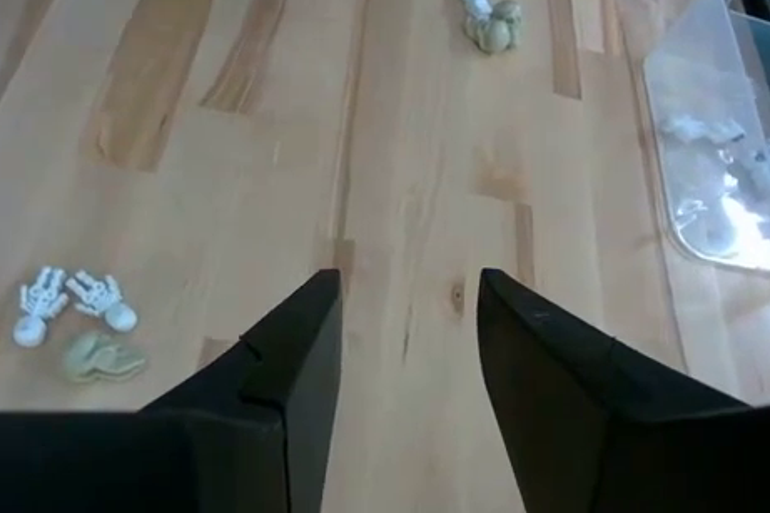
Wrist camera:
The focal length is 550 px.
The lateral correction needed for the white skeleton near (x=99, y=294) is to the left.
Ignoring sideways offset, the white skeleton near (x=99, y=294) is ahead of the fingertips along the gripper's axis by 120 millimeters.
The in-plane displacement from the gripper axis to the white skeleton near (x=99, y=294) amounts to 133 millimeters left and 67 millimeters down.
